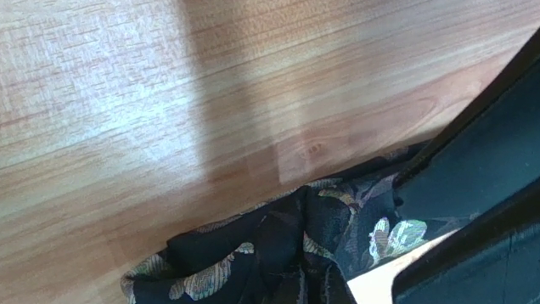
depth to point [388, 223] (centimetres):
15.8
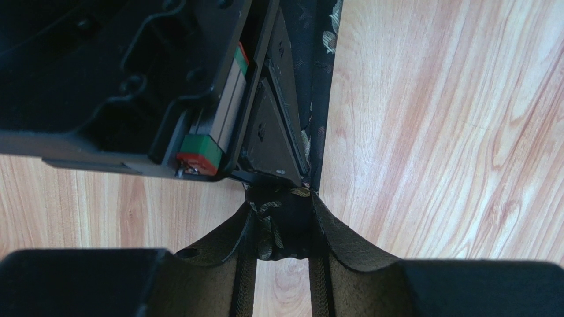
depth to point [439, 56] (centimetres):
13.4
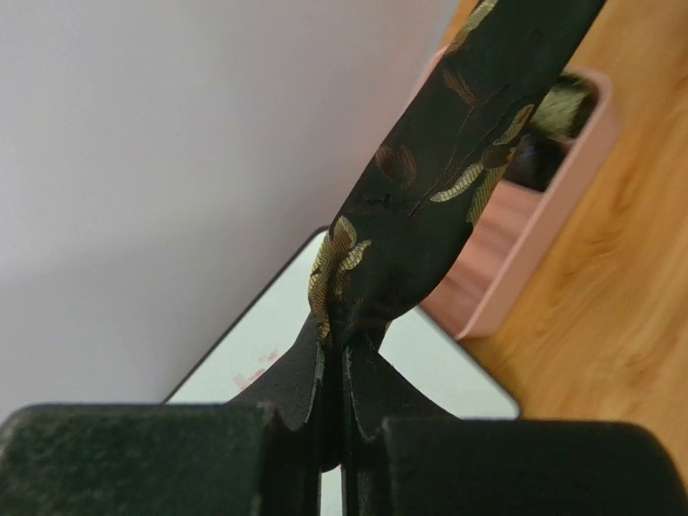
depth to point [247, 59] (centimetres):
51.4
